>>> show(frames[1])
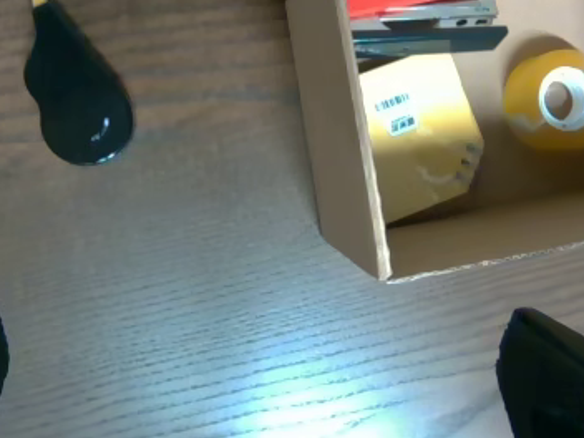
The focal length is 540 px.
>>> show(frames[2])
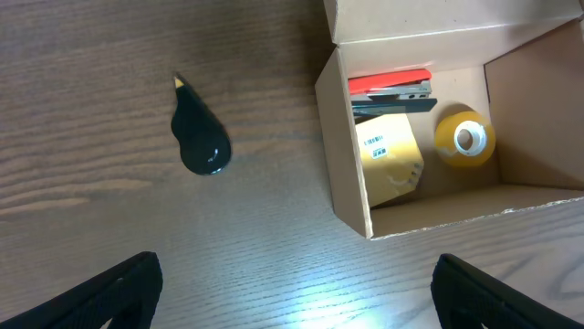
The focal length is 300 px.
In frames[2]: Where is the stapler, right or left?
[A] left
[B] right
[B] right
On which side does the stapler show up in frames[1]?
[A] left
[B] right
[B] right
